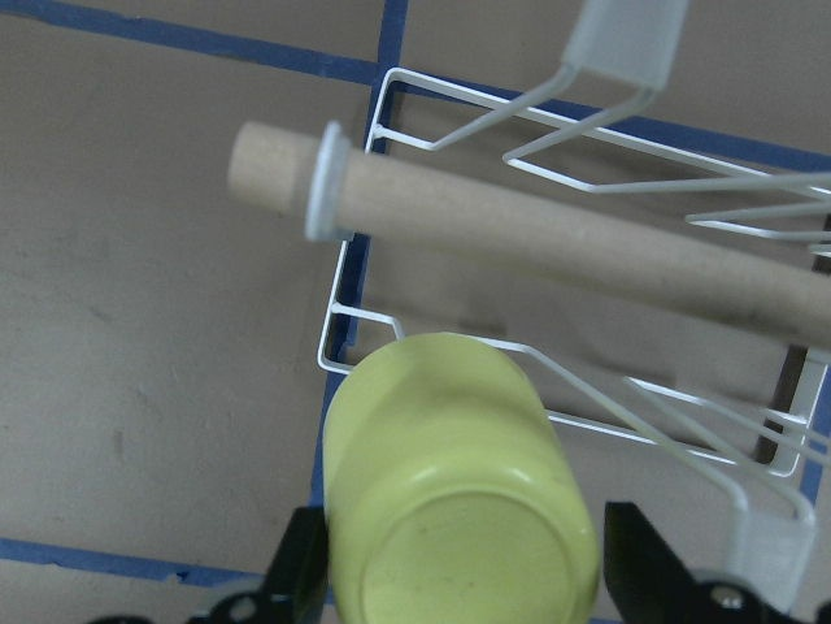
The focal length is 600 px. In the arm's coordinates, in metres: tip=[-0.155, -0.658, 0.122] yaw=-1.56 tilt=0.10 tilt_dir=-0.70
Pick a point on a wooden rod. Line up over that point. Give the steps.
Wooden rod: pixel (545, 241)
Going straight down, the gripper lands at: (462, 529)
Gap right in the image ≈ 0.008 m
Gap up in the image ≈ 0.071 m
Image right, in the arm's axes = (cos(yaw), sin(yaw)) = (cos(-1.56), sin(-1.56)) = (0.011, -1.000)
Image up, in the arm's axes = (-sin(yaw), cos(yaw)) = (1.000, 0.011)
Move = gap right × image right + gap up × image up = 0.008 × (0.011, -1.000) + 0.071 × (1.000, 0.011) = (0.071, -0.007) m
New position = tip + move = (-0.155, -0.658) + (0.071, -0.007) = (-0.084, -0.665) m
Distance to move = √(0.071² + (-0.007)²) = 0.071 m
Lined up already (within 0.02 m)? 0.071 ≥ 0.02, so no
